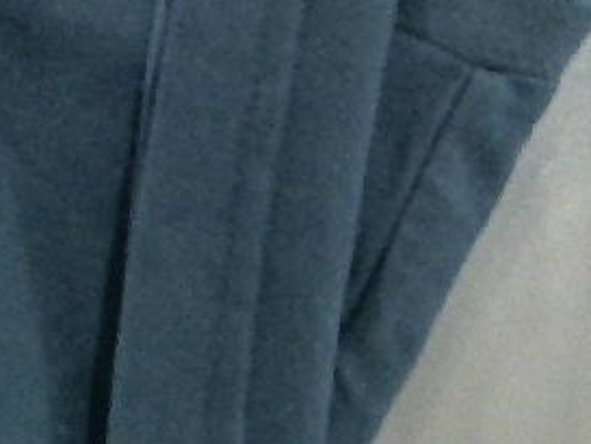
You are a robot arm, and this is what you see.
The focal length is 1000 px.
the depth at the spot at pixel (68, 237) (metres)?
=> 0.16 m
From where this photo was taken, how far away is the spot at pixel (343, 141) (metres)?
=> 0.16 m
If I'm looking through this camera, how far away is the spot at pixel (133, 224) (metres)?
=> 0.16 m
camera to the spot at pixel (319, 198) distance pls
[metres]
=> 0.16 m
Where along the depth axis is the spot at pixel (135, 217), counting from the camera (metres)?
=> 0.16 m
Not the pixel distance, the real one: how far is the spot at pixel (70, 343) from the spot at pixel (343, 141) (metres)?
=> 0.05 m
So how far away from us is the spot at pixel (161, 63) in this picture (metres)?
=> 0.16 m
